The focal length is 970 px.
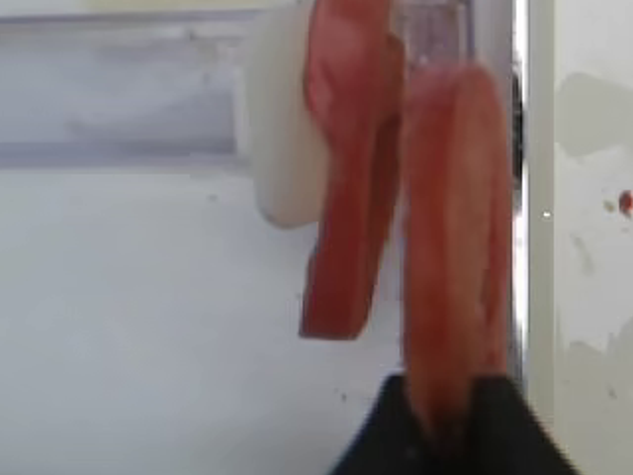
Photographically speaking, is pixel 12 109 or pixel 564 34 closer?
pixel 564 34

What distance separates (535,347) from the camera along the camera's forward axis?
0.232 metres

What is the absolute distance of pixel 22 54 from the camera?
230 millimetres

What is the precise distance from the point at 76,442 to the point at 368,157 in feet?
0.417

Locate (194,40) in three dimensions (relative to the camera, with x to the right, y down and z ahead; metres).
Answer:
(-0.027, -0.044, 0.223)

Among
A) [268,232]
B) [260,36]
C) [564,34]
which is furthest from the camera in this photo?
[268,232]

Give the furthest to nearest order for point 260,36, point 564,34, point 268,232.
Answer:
point 268,232, point 564,34, point 260,36

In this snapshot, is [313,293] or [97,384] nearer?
[313,293]

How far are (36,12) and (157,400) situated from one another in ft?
0.317

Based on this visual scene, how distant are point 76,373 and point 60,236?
3.5cm

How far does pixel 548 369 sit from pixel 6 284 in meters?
0.133

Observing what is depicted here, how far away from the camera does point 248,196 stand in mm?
232

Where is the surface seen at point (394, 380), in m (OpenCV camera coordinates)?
(0.009, 0.017, 0.115)

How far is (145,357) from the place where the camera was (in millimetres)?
248

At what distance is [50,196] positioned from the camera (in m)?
0.239

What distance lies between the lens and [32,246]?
0.799 feet

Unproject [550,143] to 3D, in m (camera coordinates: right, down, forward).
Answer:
(0.054, -0.022, 0.217)

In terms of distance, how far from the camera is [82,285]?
0.245 meters

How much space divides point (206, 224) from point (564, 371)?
0.307ft

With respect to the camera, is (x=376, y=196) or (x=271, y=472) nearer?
(x=376, y=196)

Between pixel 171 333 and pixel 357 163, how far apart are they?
0.092m

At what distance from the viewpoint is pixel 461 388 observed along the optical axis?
0.112m

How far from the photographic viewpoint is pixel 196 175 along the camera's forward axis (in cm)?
23.3
